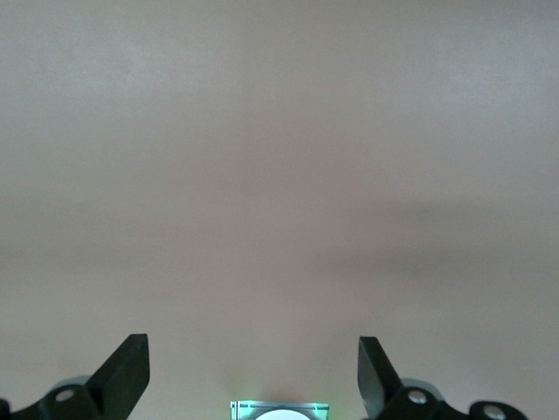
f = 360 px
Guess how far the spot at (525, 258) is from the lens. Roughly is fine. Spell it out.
twenty-five inches
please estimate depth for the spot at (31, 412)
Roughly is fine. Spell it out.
four inches
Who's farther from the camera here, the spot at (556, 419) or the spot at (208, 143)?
the spot at (556, 419)
